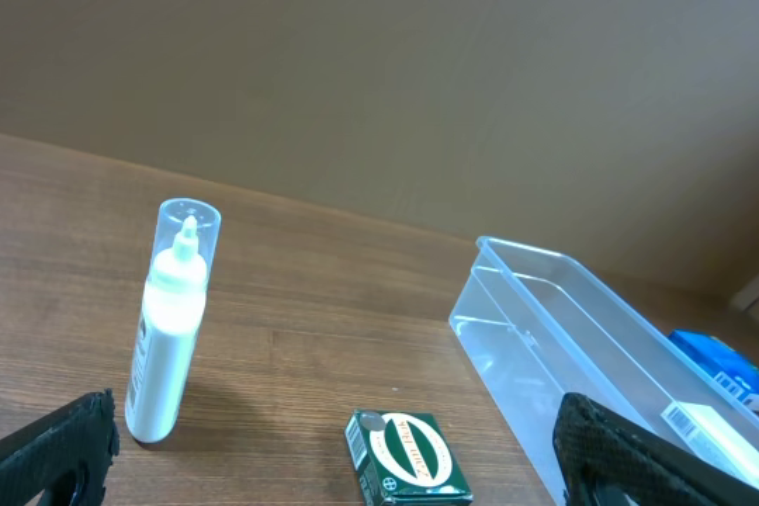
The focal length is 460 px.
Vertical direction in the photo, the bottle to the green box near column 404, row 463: down.
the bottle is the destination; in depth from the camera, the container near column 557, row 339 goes closer
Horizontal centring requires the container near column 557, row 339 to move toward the left.
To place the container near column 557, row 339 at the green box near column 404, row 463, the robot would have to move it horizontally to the left in the image.
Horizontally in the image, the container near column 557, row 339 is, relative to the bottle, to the right.
